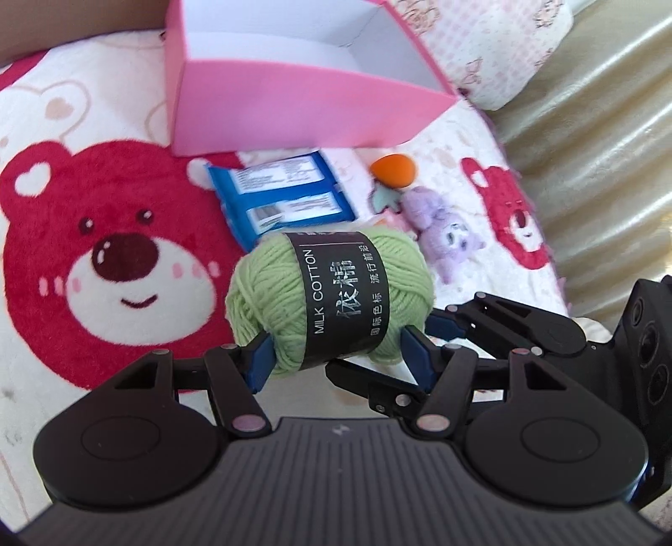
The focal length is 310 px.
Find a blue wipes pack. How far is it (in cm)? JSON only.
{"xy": [295, 192], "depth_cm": 26.7}
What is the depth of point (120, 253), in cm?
18.8
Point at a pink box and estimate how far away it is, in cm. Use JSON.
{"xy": [260, 74], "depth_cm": 18.1}
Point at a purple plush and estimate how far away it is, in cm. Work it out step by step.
Pixel: (446, 241)
Edges: (404, 196), (463, 261)
Apparent span = sqrt((463 - 404)^2 + (261 - 196)^2) = 88 px
True span: about 9.7 cm
Depth = focal length * true span / apparent span = 310 * 9.7 / 88 = 34.2 cm
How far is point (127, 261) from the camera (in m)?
0.190
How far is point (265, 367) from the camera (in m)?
0.116
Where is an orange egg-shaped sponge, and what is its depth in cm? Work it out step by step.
Pixel: (395, 171)
Edges: (370, 171), (416, 171)
Apparent span = 416 - 370 = 46 px
True span: about 5.2 cm
Depth = focal length * true span / apparent span = 310 * 5.2 / 46 = 35.0 cm
